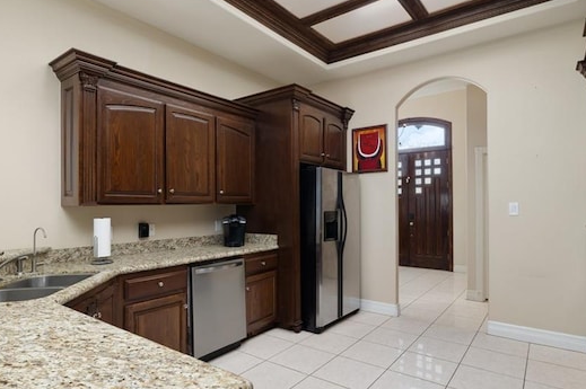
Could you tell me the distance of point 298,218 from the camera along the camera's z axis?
3.43 m

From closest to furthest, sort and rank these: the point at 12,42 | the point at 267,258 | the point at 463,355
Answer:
the point at 12,42 < the point at 463,355 < the point at 267,258

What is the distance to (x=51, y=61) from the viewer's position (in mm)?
2509

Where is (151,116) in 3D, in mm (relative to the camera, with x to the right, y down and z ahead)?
(-1124, -616, 2769)

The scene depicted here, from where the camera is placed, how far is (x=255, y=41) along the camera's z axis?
11.3ft

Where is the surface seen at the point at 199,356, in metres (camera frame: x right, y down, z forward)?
(-0.74, 1.28, 2.67)

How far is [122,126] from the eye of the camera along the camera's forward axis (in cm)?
260

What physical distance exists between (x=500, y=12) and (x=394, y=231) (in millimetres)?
2284

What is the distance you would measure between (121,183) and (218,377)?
2161 mm

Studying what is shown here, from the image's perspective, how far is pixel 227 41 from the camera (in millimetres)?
3435

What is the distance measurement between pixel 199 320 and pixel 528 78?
3615 millimetres

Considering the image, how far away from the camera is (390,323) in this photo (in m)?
3.66

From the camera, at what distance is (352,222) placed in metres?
3.93

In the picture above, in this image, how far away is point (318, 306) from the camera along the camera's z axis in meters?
3.39

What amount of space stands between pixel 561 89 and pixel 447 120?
11.6ft

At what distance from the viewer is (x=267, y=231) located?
358 centimetres

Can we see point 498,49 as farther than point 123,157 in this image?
Yes

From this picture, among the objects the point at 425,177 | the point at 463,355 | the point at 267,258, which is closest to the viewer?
the point at 463,355

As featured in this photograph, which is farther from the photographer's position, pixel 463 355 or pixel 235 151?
pixel 235 151

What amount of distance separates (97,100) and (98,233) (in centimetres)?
95

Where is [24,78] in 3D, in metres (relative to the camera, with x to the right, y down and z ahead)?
(-1.86, -0.80, 2.41)

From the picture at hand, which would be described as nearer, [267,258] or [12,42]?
[12,42]

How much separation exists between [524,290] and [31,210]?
4126mm
